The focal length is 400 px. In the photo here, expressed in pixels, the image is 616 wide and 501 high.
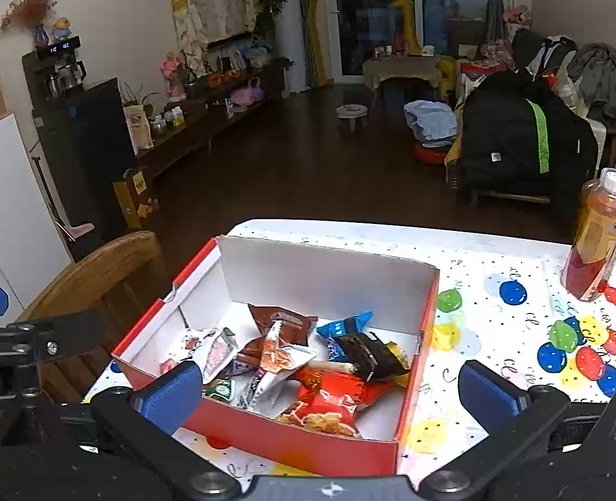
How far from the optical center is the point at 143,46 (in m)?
2.65

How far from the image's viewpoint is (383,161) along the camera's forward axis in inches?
105.64

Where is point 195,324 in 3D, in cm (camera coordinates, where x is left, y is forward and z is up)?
(14.2, 48.2, -9.2)

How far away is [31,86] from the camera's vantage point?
5.949 feet

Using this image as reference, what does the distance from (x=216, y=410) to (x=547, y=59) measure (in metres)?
3.09

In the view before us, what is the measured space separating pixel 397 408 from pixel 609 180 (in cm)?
38.3

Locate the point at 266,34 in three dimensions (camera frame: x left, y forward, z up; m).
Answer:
(0.503, 4.112, 2.471)

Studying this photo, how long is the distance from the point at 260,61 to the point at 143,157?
7.186 ft

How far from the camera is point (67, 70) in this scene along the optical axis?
1.95 m

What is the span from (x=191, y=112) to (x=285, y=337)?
9.729 feet

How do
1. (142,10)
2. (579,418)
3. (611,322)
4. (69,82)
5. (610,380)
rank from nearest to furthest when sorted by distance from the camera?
1. (579,418)
2. (610,380)
3. (611,322)
4. (69,82)
5. (142,10)

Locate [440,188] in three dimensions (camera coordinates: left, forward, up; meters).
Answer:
(-0.786, 2.282, 0.372)

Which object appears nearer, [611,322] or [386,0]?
[611,322]

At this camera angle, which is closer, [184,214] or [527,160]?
[527,160]

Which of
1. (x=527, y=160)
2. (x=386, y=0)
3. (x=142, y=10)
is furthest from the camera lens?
(x=386, y=0)

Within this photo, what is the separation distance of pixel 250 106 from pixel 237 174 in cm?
126.8

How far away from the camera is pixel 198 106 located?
300.9cm

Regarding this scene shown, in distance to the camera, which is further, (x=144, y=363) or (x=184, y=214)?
(x=184, y=214)

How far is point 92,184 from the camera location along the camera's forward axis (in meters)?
2.07

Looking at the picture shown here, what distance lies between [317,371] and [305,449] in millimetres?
86

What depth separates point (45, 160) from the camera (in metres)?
2.04

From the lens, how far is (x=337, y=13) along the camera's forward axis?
171.71 inches

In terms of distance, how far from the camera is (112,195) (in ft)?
7.30
